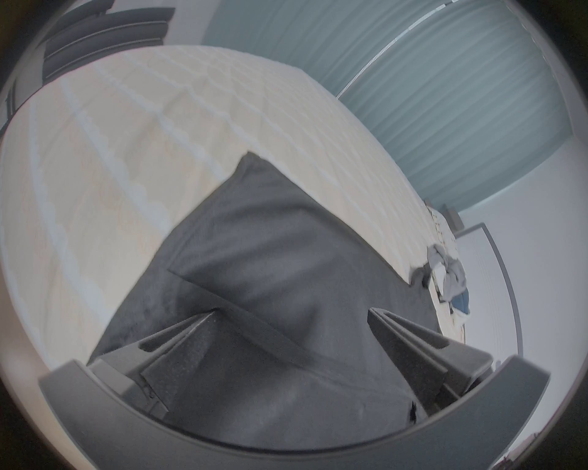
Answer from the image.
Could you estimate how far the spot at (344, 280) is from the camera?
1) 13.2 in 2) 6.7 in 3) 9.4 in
2)
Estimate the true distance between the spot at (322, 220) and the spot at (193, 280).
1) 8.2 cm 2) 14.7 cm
2)
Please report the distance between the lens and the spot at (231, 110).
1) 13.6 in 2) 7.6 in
2)
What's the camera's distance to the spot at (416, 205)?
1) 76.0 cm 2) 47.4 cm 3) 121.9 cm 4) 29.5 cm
1)
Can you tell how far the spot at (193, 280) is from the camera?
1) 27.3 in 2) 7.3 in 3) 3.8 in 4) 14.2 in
3)
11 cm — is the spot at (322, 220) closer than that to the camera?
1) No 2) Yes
1)
